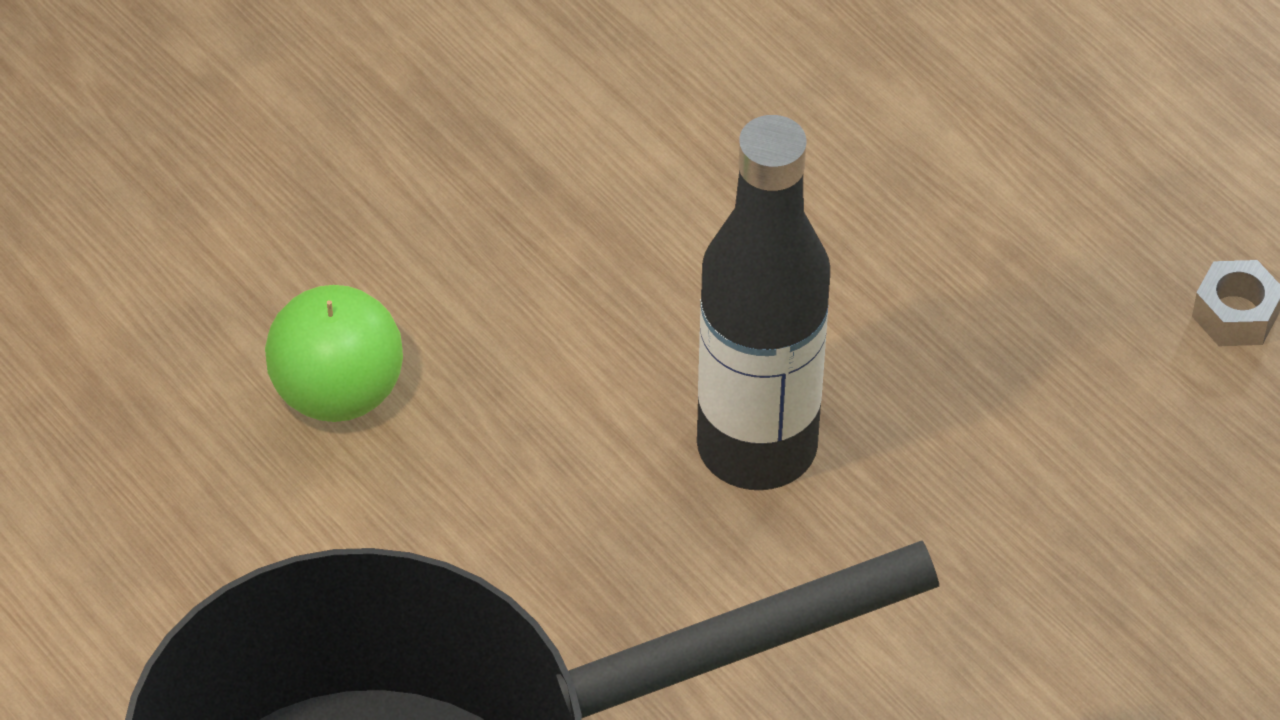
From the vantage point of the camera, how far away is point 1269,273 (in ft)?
6.513

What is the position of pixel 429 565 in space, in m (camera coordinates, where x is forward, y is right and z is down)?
(1.766, -0.094, 0.092)

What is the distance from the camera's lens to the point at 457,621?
5.880 ft

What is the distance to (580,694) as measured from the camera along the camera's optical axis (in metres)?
1.726

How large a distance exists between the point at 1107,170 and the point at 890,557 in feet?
1.276

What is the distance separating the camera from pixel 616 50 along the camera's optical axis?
2.098m

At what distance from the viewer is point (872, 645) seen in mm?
1876

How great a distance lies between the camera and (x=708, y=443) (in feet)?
6.298

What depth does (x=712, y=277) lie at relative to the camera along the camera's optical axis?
1.824 metres

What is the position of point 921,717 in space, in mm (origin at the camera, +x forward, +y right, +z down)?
(1853, 132, 168)

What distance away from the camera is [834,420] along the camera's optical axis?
195.4 cm

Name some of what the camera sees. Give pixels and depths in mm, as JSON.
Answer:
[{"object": "nut", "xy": [1229, 319], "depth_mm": 1968}]

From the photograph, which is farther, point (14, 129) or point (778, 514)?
point (14, 129)

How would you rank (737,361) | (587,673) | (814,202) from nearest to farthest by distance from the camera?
(587,673)
(737,361)
(814,202)

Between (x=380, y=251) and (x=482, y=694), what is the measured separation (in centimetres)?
28.8

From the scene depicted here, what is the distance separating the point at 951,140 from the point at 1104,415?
0.189 m

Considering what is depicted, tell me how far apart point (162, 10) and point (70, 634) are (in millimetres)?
396

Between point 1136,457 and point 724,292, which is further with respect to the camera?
point 1136,457
